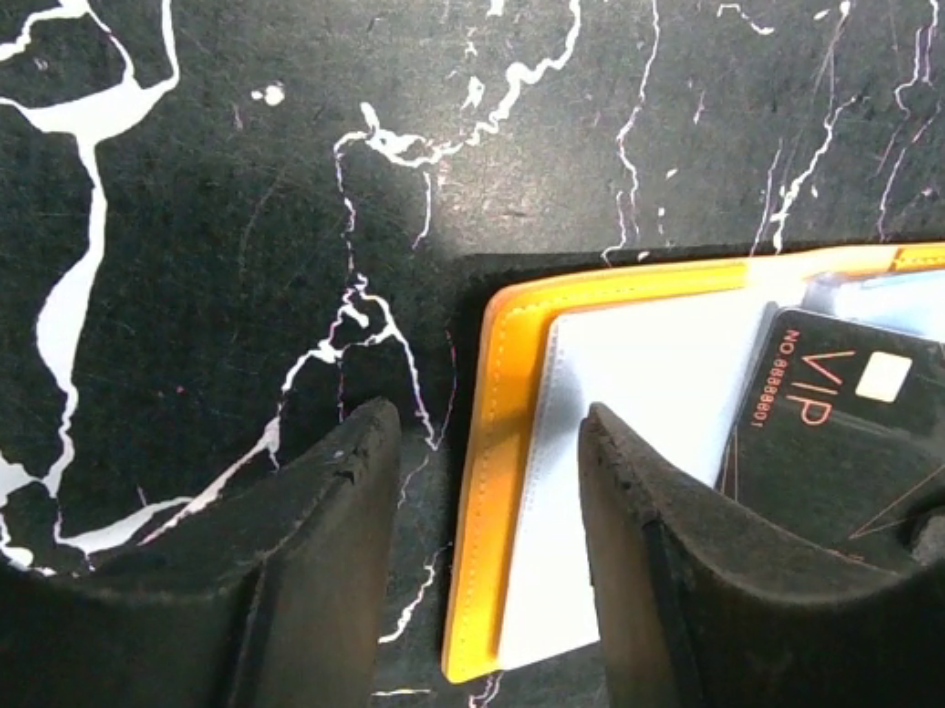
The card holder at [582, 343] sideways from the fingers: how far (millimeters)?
For the fingers to line up with the card holder at [582, 343], the hand should shift 19 millimeters to the right.

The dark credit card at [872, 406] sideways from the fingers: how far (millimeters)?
For the fingers to line up with the dark credit card at [872, 406], the hand should shift 85 millimeters to the right.

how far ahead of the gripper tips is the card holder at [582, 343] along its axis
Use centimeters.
The card holder at [582, 343] lies ahead of the gripper tips, along the gripper axis, by 1.3 centimeters.

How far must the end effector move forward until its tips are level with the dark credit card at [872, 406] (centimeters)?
The axial distance from the jaws to the dark credit card at [872, 406] is 1.4 centimeters.

